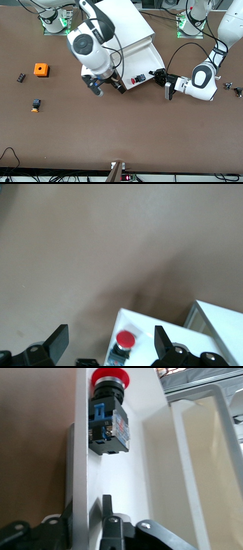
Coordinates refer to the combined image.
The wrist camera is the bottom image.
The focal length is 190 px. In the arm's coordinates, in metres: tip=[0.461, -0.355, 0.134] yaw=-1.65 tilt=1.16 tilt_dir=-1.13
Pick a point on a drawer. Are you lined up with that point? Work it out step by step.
Drawer: pixel (82, 436)
Where the gripper would land if lowered straight down: (91, 506)
Error right in the picture ≈ -0.040 m
Error up in the picture ≈ 0.048 m
Picture right, in the arm's axes = (cos(yaw), sin(yaw)) = (cos(-1.65), sin(-1.65)) = (-0.079, -0.997)
Picture up, in the arm's axes = (-sin(yaw), cos(yaw)) = (0.997, -0.079)
Move = error right × picture right + error up × picture up = -0.040 × (-0.079, -0.997) + 0.048 × (0.997, -0.079) = (0.051, 0.036) m
Goal = tip + move = (0.461, -0.355) + (0.051, 0.036) = (0.512, -0.319) m
Length of the move = √(0.051² + 0.036²) = 0.062 m
Lined up (within 0.02 m)? 0.062 ≥ 0.02, so no
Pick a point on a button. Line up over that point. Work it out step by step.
Button: pixel (109, 412)
Where the gripper would land if lowered straight down: (91, 506)
Error right in the picture ≈ -0.022 m (as if seen from straight overhead; perspective puts the point's pixel right of the landing spot)
Error up in the picture ≈ 0.073 m
Picture right, in the arm's axes = (cos(yaw), sin(yaw)) = (cos(-1.65), sin(-1.65)) = (-0.079, -0.997)
Picture up, in the arm's axes = (-sin(yaw), cos(yaw)) = (0.997, -0.079)
Move = error right × picture right + error up × picture up = -0.022 × (-0.079, -0.997) + 0.073 × (0.997, -0.079) = (0.075, 0.016) m
Goal = tip + move = (0.461, -0.355) + (0.075, 0.016) = (0.536, -0.339) m
Length of the move = √(0.075² + 0.016²) = 0.077 m
Lined up before moving (within 0.02 m)? 0.077 ≥ 0.02, so no
